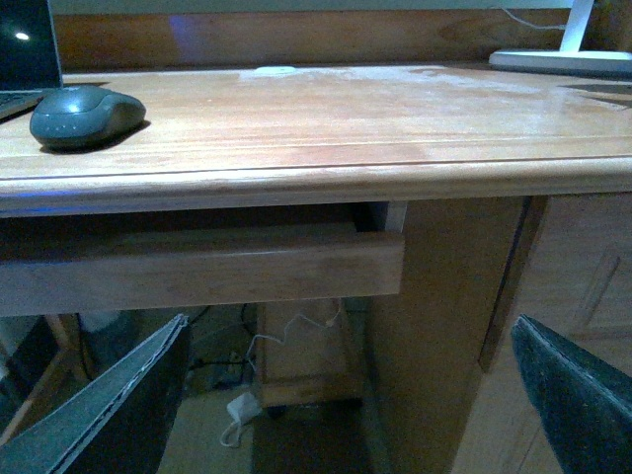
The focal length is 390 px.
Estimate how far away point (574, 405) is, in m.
0.080
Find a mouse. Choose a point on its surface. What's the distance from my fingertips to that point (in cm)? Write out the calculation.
Where the fingertips would meet: pixel (347, 330), depth ~ 10.0 cm
Mouse: pixel (85, 116), depth ~ 27.5 cm
Forward = object depth - fingertip depth = 27.5 - 10.0 = 17.5 cm
Right of the fingertips ~ -17.1 cm
Down from the fingertips ~ -11.1 cm
Straight-line distance = sqrt(forward**2 + right**2 + down**2) = sqrt(17.5**2 + (-17.1)**2 + (-11.1)**2) = 26.9 cm
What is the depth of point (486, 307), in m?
0.387
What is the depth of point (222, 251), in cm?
28.1
